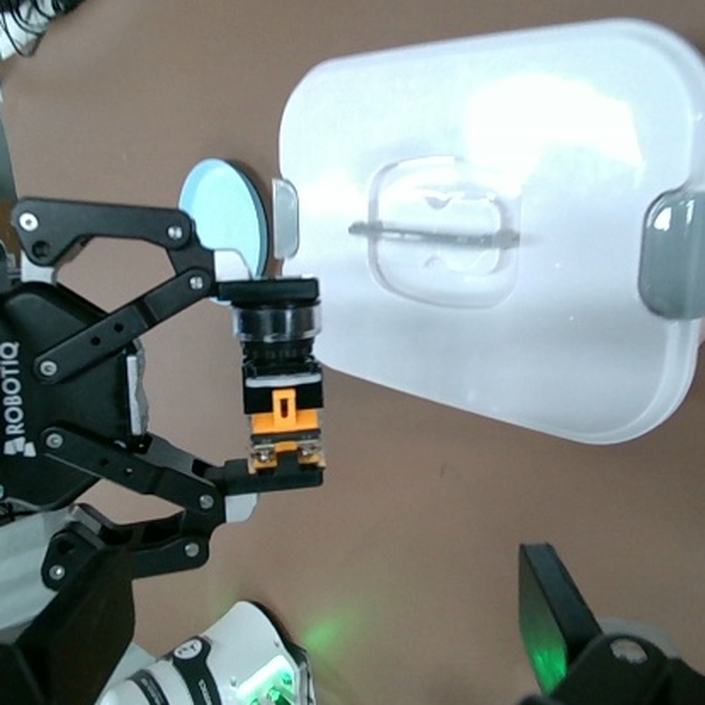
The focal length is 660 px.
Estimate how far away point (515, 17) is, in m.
0.53
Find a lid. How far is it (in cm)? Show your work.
Pixel: (568, 163)
Opposite edges: (507, 33), (507, 422)
Apparent size = 422 - 33 = 389 px
Actual size ≈ 23.6 cm
Depth = focal length * actual size / apparent size = 660 * 23.6 / 389 = 40.0 cm
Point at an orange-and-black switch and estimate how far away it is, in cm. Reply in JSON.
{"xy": [282, 383], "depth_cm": 24.5}
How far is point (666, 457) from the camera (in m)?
0.51
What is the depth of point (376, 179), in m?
0.46
